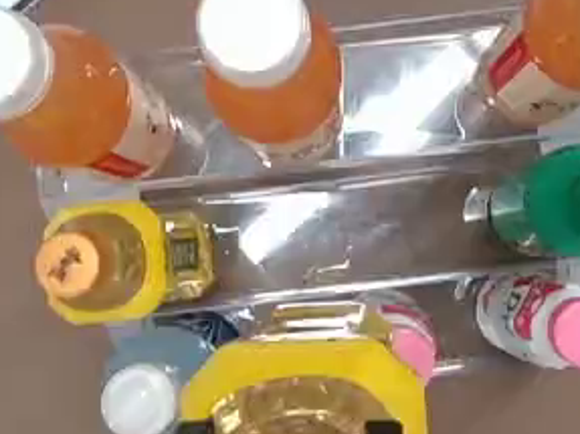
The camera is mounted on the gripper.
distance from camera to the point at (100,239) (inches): 14.1
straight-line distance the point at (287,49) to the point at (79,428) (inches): 18.8
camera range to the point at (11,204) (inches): 26.2
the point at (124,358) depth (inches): 18.0
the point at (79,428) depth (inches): 25.8
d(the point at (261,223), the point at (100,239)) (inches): 10.5
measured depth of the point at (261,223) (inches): 24.3
